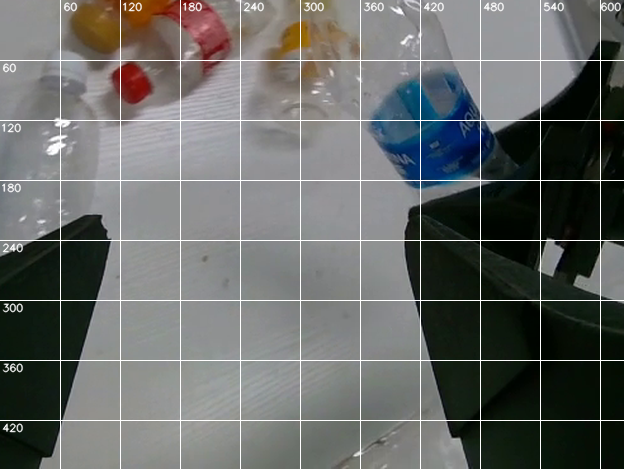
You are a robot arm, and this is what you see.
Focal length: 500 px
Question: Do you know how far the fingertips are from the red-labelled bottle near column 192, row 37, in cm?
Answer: 27.0 cm

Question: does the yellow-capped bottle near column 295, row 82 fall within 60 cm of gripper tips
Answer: yes

